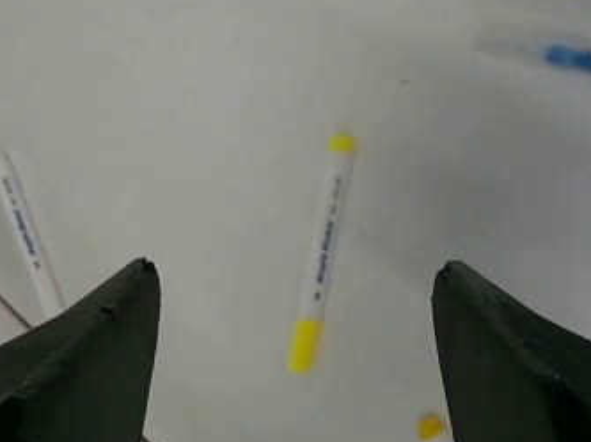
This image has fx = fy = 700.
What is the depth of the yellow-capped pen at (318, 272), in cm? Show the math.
Actual span ≈ 12.5 cm
Endpoints: (300, 372), (345, 131)
Span in pixels = √((345 − 300)² + (372 − 131)²) = 245 px
Distance from the camera = focal length × actual span ÷ span in pixels = 700 × 12.5 ÷ 245 = 35.7 cm
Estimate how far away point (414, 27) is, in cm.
29.9
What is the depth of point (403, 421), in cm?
32.7
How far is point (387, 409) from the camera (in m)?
0.331
